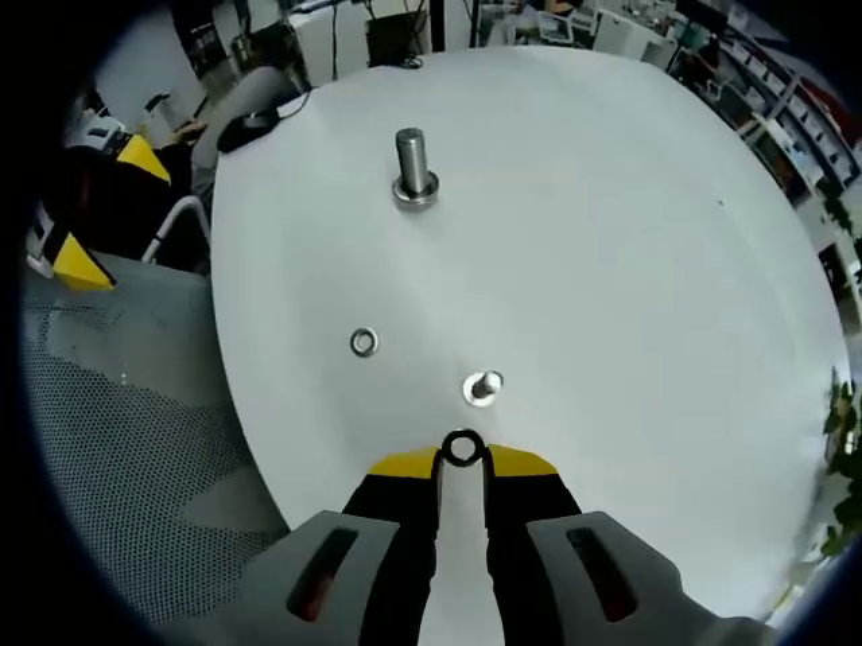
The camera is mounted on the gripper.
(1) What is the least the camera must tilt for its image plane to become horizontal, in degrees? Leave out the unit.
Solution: 18
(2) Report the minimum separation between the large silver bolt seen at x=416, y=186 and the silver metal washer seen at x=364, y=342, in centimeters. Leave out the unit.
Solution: 10
